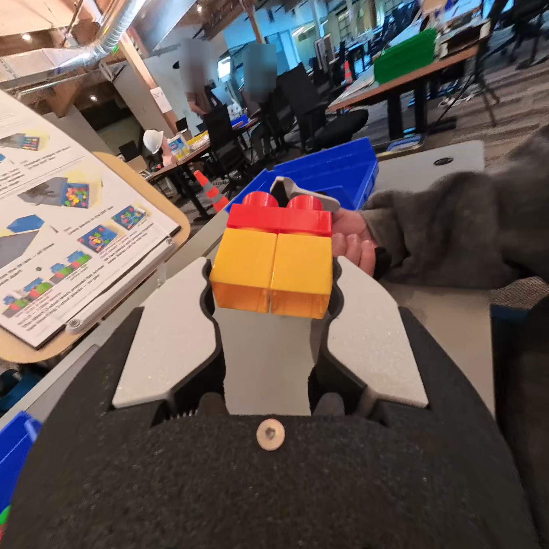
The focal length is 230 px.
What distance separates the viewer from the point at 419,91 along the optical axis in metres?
2.040

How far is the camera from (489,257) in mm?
241

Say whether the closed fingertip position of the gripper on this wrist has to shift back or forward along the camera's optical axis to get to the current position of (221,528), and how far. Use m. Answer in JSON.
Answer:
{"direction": "back", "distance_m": 0.106}

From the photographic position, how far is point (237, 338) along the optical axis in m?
0.365

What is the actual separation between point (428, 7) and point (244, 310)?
268.1 centimetres

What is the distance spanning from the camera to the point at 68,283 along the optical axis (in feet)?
1.164

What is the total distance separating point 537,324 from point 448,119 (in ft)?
9.224

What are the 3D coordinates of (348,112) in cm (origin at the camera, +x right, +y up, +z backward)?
(71.7, 156.2, -222.5)

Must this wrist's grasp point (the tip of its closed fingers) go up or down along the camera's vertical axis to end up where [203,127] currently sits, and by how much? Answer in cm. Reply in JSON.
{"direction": "up", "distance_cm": 282.1}

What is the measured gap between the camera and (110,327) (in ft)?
1.871

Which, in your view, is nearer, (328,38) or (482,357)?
(482,357)

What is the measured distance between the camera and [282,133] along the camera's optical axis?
3400 millimetres

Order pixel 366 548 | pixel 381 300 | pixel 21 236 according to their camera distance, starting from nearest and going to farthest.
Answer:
pixel 366 548 < pixel 381 300 < pixel 21 236

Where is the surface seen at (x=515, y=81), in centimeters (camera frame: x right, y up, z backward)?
(241.8, 193.1, -230.7)

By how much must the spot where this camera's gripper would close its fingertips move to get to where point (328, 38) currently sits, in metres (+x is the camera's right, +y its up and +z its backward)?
(0.721, 3.122, -2.917)

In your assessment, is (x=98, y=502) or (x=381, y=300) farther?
(x=381, y=300)

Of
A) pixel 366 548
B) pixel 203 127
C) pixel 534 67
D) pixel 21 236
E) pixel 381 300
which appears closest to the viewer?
pixel 366 548

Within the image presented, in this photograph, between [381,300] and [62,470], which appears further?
[381,300]

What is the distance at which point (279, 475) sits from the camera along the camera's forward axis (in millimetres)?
43

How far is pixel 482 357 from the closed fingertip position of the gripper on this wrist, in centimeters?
22.9

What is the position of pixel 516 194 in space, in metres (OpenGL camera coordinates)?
(0.236, 0.078, -0.225)

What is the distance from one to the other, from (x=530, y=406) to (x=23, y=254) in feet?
2.088

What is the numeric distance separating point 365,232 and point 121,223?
1.358 ft

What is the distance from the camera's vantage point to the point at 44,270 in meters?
0.347

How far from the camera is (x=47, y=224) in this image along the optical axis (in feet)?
1.199

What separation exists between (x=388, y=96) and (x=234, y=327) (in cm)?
170.8

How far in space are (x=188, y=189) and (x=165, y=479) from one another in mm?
3302
